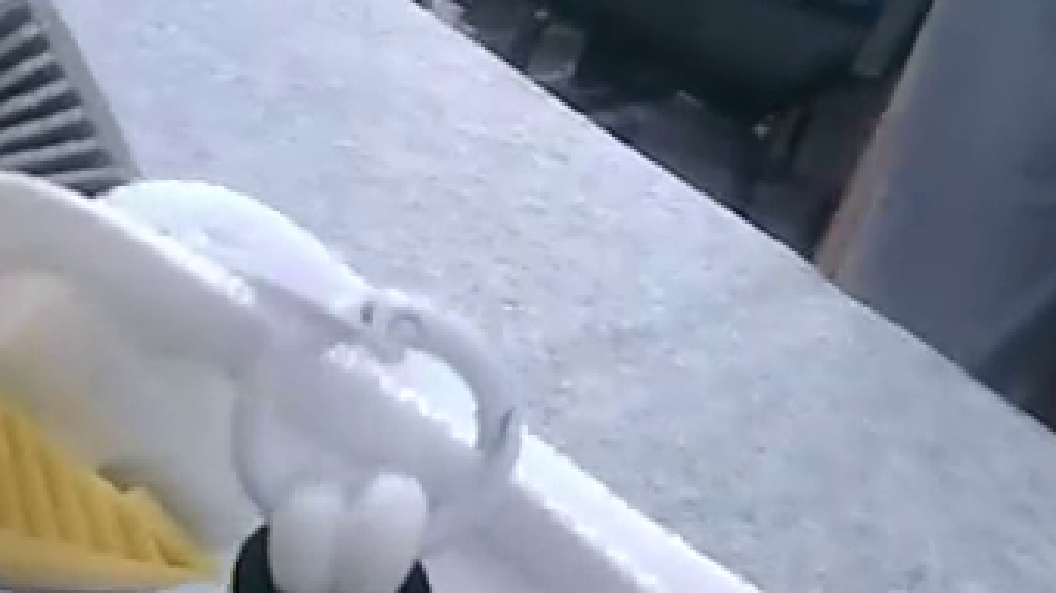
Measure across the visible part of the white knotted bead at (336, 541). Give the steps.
Real size: about 1.4 cm
Endpoints: (268, 541), (423, 541)
Size in pixels = 423 - 268 = 155 px
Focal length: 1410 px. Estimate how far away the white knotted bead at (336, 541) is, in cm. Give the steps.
Distance = focal length * real size / size in pixels = 1410 * 1.4 / 155 = 12.7 cm
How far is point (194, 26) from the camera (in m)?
0.711
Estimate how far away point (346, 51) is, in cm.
72.3
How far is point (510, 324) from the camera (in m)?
0.560
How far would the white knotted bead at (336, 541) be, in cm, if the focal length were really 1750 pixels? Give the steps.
Distance = focal length * real size / size in pixels = 1750 * 1.4 / 155 = 15.8 cm
